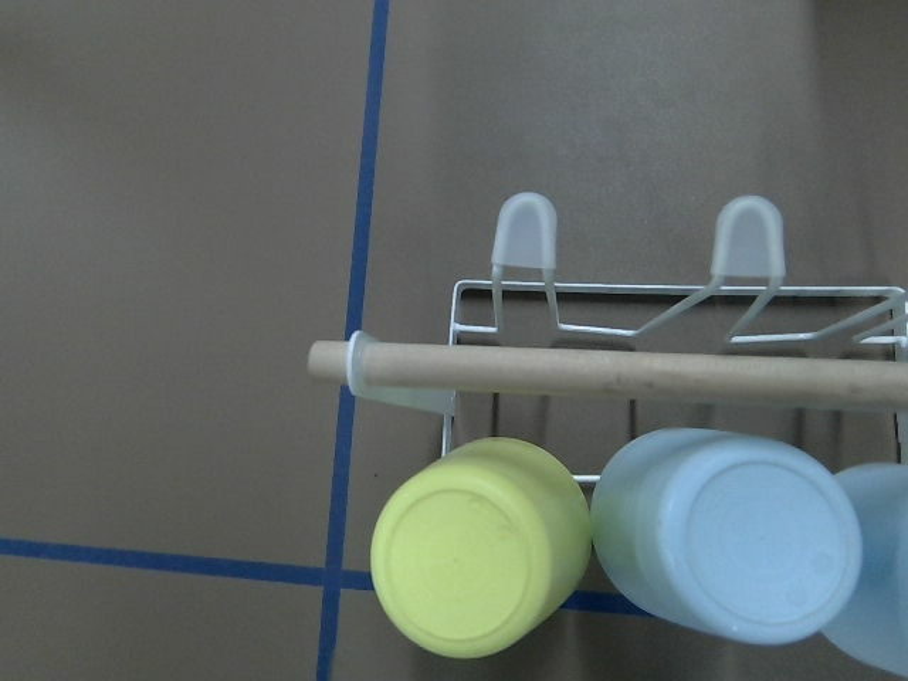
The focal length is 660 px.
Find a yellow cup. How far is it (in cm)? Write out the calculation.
Location: (480, 565)
Endpoints: (427, 466), (534, 627)
Span in the image = √((534 − 427)² + (627 − 466)²) = 193 px
Actual span ≈ 5.7 cm
Depth = focal length × actual span / span in the image = 660 × 5.7 / 193 = 19.5 cm
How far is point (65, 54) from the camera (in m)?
0.458
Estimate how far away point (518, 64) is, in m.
0.395
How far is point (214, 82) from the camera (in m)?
0.432
